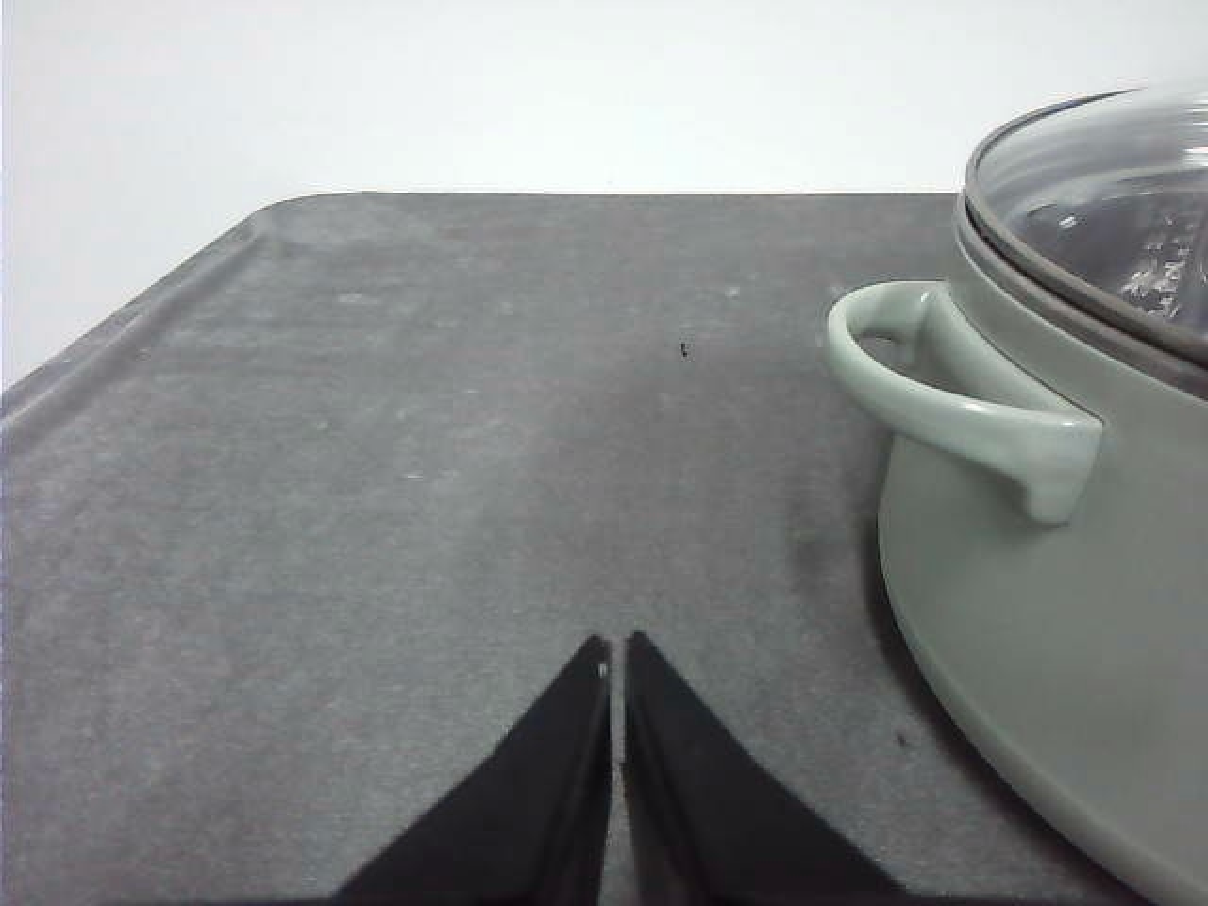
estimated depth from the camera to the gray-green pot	17.5 centimetres
